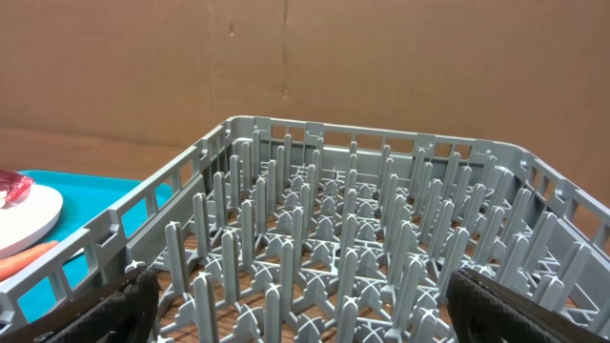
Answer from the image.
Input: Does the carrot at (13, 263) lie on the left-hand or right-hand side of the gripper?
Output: I'd say left.
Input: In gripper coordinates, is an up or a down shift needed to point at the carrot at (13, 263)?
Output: Go down.
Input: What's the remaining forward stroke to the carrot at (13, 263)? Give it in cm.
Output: That'd be 17.1 cm.
